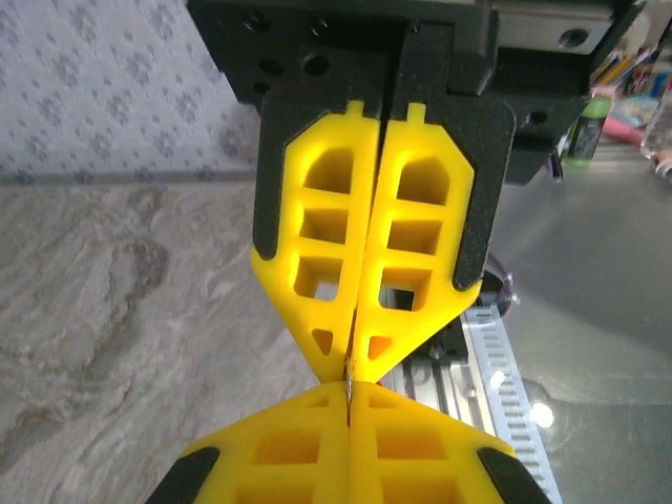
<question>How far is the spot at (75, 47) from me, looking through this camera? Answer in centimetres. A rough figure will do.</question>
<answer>62 centimetres.</answer>
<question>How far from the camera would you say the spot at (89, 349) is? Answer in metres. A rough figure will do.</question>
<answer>0.45 metres.</answer>
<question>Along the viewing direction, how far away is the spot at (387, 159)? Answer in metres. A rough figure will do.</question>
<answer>0.09 metres.</answer>
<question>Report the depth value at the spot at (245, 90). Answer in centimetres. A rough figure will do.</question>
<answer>12 centimetres.</answer>
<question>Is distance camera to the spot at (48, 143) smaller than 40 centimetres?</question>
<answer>No.</answer>
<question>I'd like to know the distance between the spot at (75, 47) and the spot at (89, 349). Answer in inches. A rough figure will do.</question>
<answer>18 inches.</answer>
